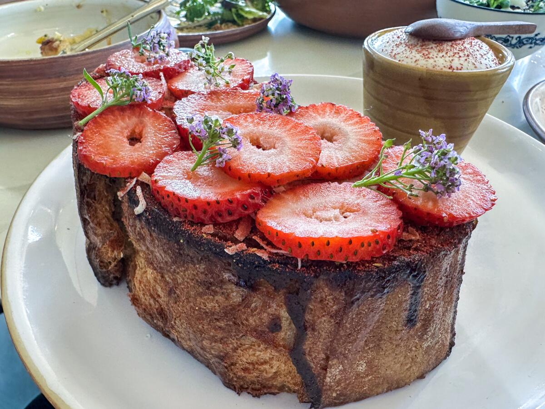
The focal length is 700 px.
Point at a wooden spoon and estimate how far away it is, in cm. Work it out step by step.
Location: (465, 28)
Opposite edges: (405, 29), (536, 27)
Apparent size = √((536 − 405)² + (29 − 27)²) = 131 px
Real size ≈ 5.7 cm
Depth = focal length × real size / apparent size = 700 × 5.7 / 131 = 30.5 cm
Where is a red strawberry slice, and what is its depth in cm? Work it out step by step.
Location: (330, 222)
Opposite edges: (255, 218), (401, 226)
Apparent size = √((401 − 255)² + (226 − 218)²) = 146 px
Real size ≈ 4.4 cm
Depth = focal length × real size / apparent size = 700 × 4.4 / 146 = 21.1 cm
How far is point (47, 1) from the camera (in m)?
0.399
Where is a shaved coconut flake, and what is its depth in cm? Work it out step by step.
Location: (274, 250)
Opposite edges: (251, 237), (300, 264)
Apparent size = √((300 − 251)² + (264 − 237)²) = 56 px
Real size ≈ 1.7 cm
Depth = focal length × real size / apparent size = 700 × 1.7 / 56 = 21.2 cm
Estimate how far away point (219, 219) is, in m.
0.219
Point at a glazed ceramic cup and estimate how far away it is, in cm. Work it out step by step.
Location: (428, 95)
Opposite edges: (363, 95), (495, 96)
Apparent size = √((495 − 363)² + (96 − 95)²) = 132 px
Real size ≈ 5.7 cm
Depth = focal length × real size / apparent size = 700 × 5.7 / 132 = 30.2 cm
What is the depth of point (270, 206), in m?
0.217
